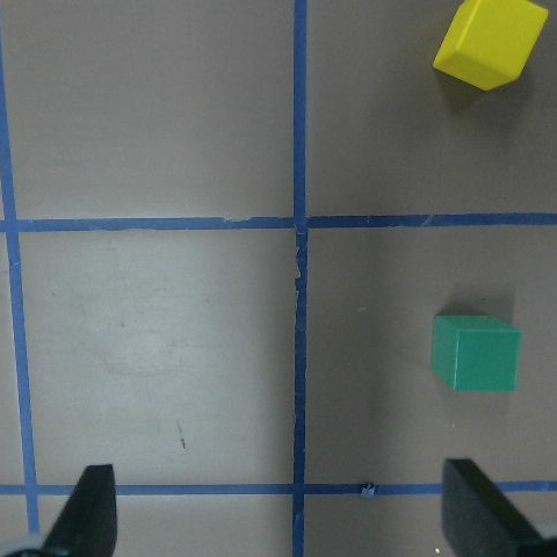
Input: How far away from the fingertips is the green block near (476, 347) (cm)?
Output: 29.9 cm
